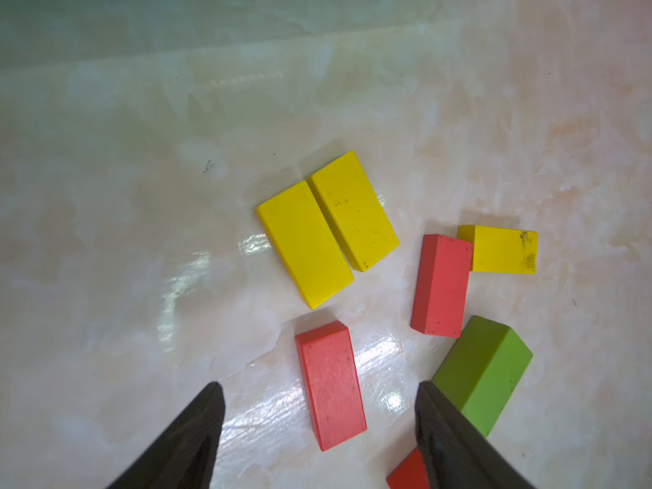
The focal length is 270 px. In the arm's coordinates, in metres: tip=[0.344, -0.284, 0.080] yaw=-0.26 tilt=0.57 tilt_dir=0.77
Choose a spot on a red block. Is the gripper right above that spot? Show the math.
Red block: pixel (330, 407)
Spot straight below the gripper: (286, 332)
Offset right in the picture ≈ 0.021 m
Offset up in the picture ≈ -0.037 m
Picture right, in the arm's axes = (cos(yaw), sin(yaw)) = (cos(-0.26), sin(-0.26)) = (0.966, -0.257)
Picture up, in the arm's axes = (-sin(yaw), cos(yaw)) = (0.257, 0.966)
Move = offset right × picture right + offset up × picture up = 0.021 × (0.966, -0.257) + (-0.037) × (0.257, 0.966) = (0.011, -0.041) m
Target = tip + move = (0.344, -0.284) + (0.011, -0.041) = (0.355, -0.325) m
Length of the move = √(0.011² + (-0.041)²) = 0.042 m
Lined up (within 0.02 m)? 0.042 ≥ 0.02, so no
